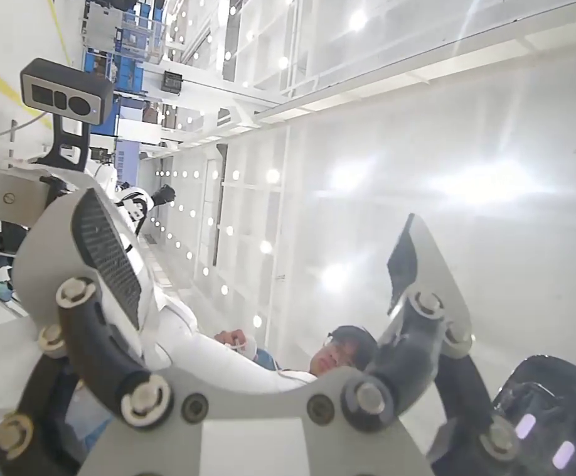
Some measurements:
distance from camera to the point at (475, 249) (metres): 5.644
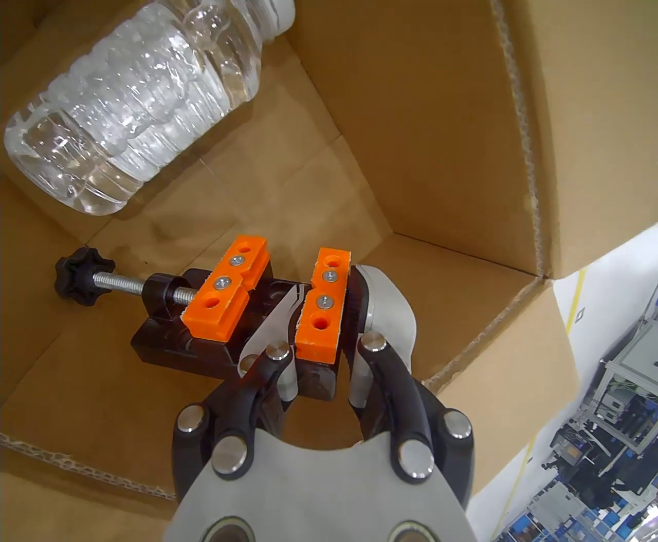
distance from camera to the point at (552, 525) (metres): 3.498
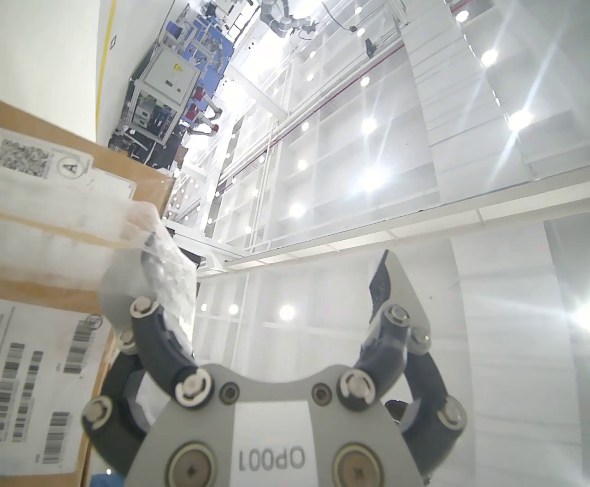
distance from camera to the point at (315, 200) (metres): 7.511
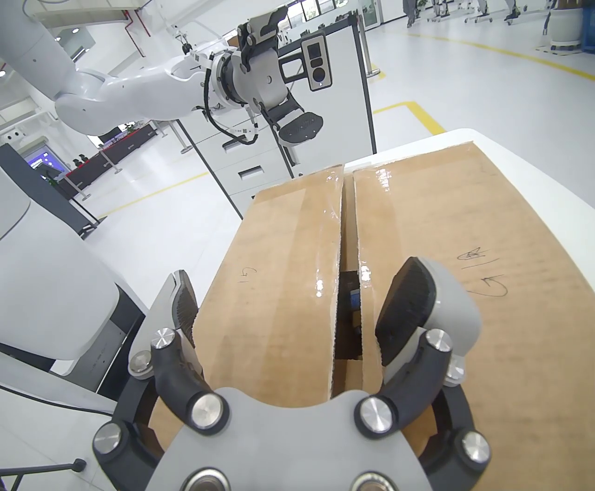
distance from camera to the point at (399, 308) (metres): 0.093
